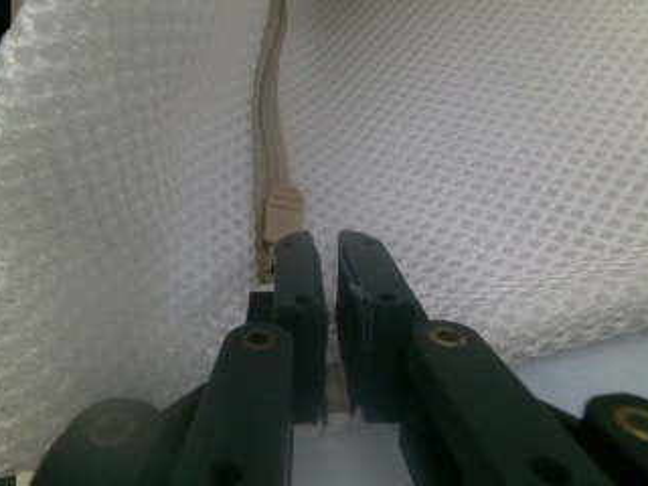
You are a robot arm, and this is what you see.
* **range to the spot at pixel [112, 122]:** 7.9 cm
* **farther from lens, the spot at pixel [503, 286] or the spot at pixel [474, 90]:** The spot at pixel [474, 90]
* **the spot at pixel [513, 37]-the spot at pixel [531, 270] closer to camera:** The spot at pixel [531, 270]
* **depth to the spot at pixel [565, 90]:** 15.7 cm
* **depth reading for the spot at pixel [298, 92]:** 16.8 cm
